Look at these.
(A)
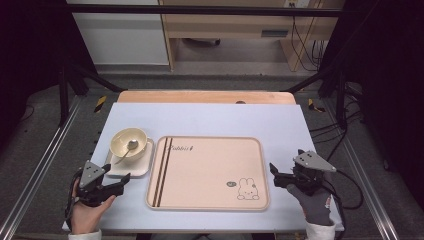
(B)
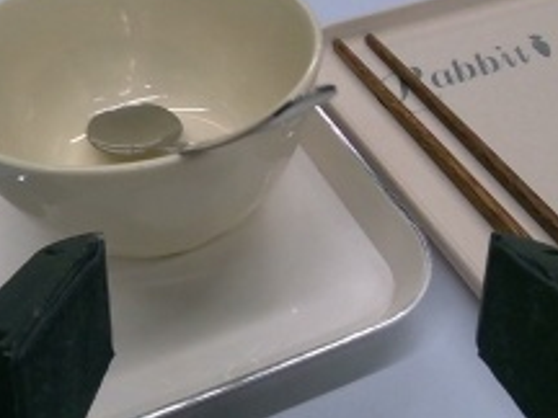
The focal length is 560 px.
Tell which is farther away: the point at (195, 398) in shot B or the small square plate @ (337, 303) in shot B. small square plate @ (337, 303) in shot B
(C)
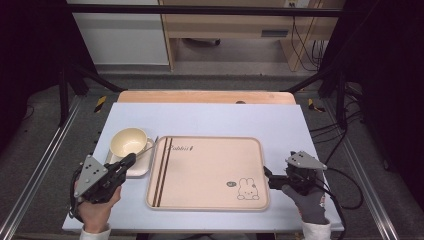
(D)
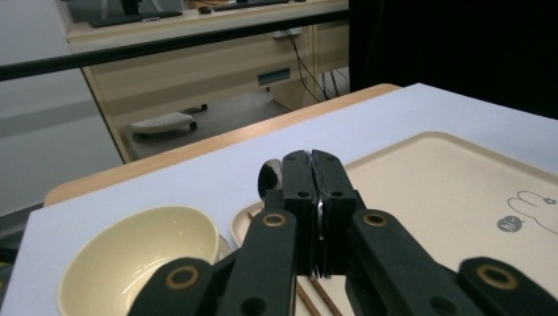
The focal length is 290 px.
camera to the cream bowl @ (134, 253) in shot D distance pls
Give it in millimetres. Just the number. 270
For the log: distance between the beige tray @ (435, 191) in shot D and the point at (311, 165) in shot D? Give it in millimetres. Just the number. 316
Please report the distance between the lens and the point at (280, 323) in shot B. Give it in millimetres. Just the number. 180
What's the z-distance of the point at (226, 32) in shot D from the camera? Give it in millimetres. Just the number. 1132
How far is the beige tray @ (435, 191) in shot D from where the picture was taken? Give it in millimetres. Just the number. 358
